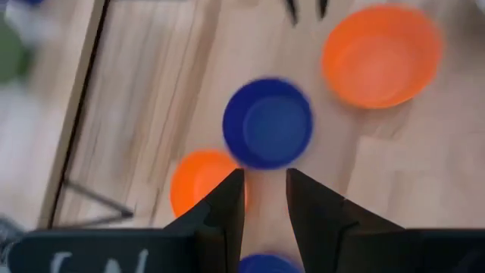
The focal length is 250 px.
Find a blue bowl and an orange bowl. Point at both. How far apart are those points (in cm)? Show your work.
Blue bowl: pixel (268, 118), depth ≈ 35.3 cm
Orange bowl: pixel (383, 48), depth ≈ 30.4 cm
Difference across the image ≈ 16.2 cm
Depth difference = 35.3 − 30.4 = 4.9 cm
Straight-line distance = √(difference across the image² + depth difference²) = √(16.2² + 4.9²) = 16.9 cm
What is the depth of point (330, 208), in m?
0.067
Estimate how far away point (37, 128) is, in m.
0.526
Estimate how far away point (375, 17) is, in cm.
28.8
